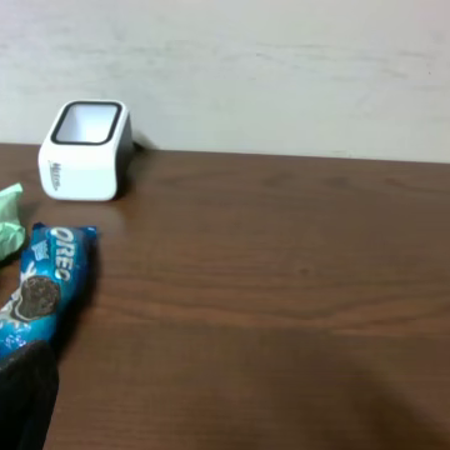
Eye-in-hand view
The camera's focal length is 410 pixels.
1. In the camera image, if the gripper moves a little to the right, is it moving toward or away from the blue Oreo pack?
A) away from
B) toward
A)
2. If someone wants the gripper to touch the blue Oreo pack, which way, right or left, should they move it in the camera's view?
A) right
B) left
B)
